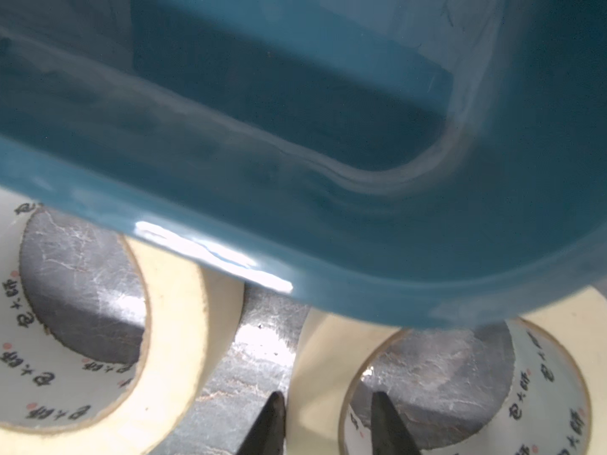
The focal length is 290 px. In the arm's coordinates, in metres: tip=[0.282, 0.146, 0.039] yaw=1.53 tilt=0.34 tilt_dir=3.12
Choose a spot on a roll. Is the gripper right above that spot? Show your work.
Roll: pixel (554, 451)
Going straight down, the gripper lands at: (326, 409)
Offset right in the image: about 0.081 m
Offset up in the image: about -0.017 m
Image right, in the arm's axes = (cos(yaw), sin(yaw)) = (cos(1.53), sin(1.53)) = (0.041, 0.999)
Image up, in the arm's axes = (-sin(yaw), cos(yaw)) = (-0.999, 0.041)
Move = offset right * image right + offset up * image up = 0.081 * (0.041, 0.999) + (-0.017) * (-0.999, 0.041) = (0.020, 0.080) m
New position = tip + move = (0.282, 0.146) + (0.020, 0.080) = (0.302, 0.226) m
Distance to move = sqrt(0.020^2 + 0.080^2) = 0.082 m
Lined up (within 0.02 m)? 0.082 >= 0.02, so no
